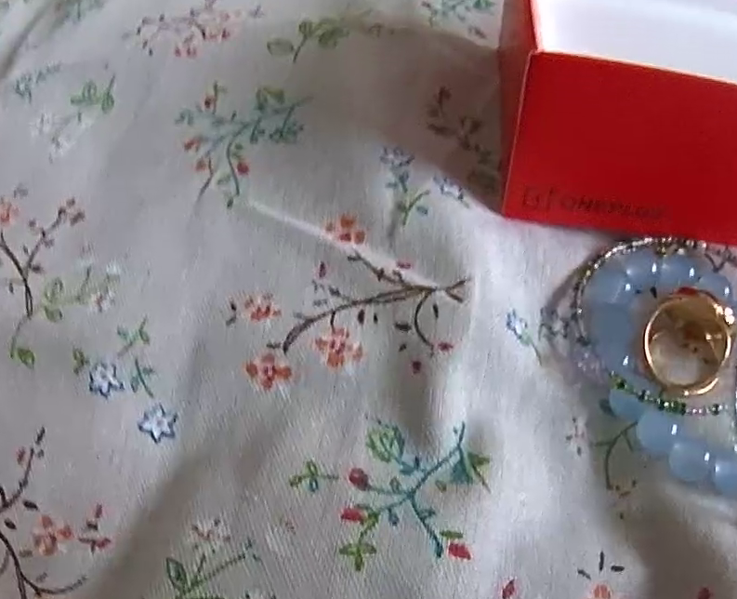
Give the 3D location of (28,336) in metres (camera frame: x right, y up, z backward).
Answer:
(-0.097, -0.007, -0.177)

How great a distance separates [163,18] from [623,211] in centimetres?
19.8

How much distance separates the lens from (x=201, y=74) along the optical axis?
0.763ft

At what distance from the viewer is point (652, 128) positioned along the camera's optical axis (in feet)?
0.524

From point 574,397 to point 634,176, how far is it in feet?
0.207

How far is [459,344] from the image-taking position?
16.7 centimetres

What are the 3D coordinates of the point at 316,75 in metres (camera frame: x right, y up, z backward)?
(-0.018, 0.076, -0.224)

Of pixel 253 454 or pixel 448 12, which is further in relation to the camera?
pixel 448 12

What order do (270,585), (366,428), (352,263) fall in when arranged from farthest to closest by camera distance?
(352,263) → (366,428) → (270,585)

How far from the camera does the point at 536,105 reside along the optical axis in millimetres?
161

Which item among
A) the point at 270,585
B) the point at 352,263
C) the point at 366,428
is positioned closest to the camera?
the point at 270,585

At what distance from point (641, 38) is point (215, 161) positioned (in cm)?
13.7

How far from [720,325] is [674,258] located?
2.5 cm

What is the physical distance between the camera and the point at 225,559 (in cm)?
14.0

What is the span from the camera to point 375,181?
19.5cm

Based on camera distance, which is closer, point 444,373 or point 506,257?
point 444,373

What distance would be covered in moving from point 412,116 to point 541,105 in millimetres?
60

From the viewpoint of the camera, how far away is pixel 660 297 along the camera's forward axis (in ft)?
0.585

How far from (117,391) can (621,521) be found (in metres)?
0.129

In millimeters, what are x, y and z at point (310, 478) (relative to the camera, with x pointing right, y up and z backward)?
(-13, -40, -151)

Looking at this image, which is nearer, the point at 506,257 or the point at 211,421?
the point at 211,421

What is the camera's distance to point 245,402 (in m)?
0.162

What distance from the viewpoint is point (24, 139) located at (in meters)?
0.233
